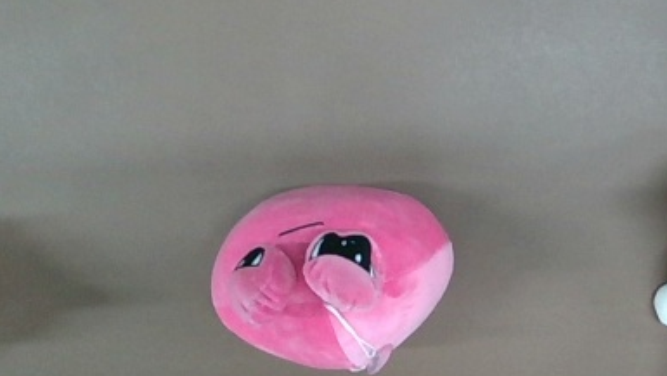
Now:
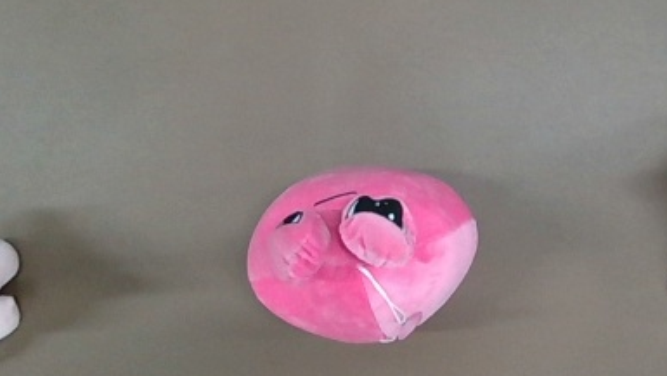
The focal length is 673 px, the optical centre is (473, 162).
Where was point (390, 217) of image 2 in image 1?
[357, 259]
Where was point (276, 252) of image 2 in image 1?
[235, 296]
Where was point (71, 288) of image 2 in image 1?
[31, 299]
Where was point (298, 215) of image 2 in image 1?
[260, 254]
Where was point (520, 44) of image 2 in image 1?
[503, 51]
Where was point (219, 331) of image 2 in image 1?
[186, 345]
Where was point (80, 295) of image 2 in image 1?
[41, 306]
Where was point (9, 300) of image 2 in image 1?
out of view
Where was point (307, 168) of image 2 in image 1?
[276, 179]
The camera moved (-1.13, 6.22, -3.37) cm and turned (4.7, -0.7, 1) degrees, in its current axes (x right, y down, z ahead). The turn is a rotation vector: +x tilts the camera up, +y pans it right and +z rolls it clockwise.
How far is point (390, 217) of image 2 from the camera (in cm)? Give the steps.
Match in image 1: (357, 259)
Lens distortion: small
Corrected for the turn = (357, 259) rotated by (-4.7, 0.7, -1) degrees = (366, 318)
Parallax in y = 318 - 217 = 101 px
Pixels from centre = 318 - 162 = 156 px
Depth = (focal length * move down - pixels from centre * move ahead) / parallax = (673 * 6.22 - 156 * (-3.37)) / 101 = (4186.06 - (-525.72)) / 101 = 4711.78 / 101 = 46.7 cm
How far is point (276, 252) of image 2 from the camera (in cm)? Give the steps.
Match in image 1: (235, 296)
Lens distortion: small
Corrected for the turn = (235, 296) rotated by (-4.7, 0.7, -1) degrees = (242, 358)
Parallax in y = 358 - 252 = 106 px
Pixels from centre = 358 - 162 = 196 px
Depth = (focal length * move down - pixels from centre * move ahead) / parallax = (673 * 6.22 - 196 * (-3.37)) / 106 = (4186.06 - (-660.52)) / 106 = 4846.58 / 106 = 45.7 cm
